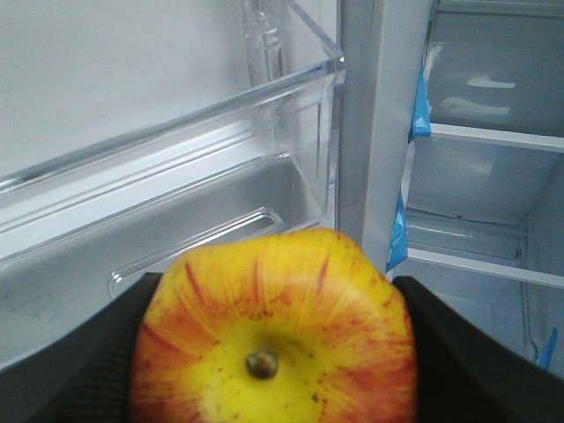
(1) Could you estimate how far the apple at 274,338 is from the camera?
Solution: Approx. 3.3 inches
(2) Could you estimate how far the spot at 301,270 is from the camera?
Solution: Approx. 3.4 inches
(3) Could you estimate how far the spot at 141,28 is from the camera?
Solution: Approx. 9.7 inches
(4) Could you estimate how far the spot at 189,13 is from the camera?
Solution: Approx. 10.1 inches
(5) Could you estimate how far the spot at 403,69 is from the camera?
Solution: Approx. 8.7 inches
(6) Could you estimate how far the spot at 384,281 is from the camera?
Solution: Approx. 3.8 inches
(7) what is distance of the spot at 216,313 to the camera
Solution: Approx. 3.5 inches
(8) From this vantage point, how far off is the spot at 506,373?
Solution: Approx. 2.9 inches
